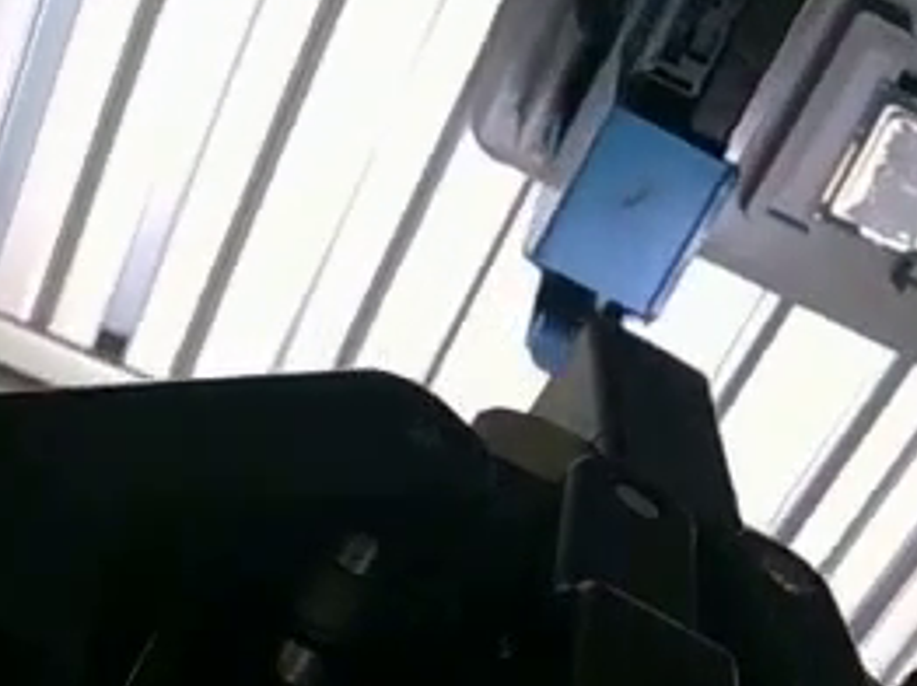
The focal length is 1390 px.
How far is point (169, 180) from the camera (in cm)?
36.1
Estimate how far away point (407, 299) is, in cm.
37.7
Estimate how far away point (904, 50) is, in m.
0.331
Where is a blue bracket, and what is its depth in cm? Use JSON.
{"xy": [631, 215], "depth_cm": 20.0}
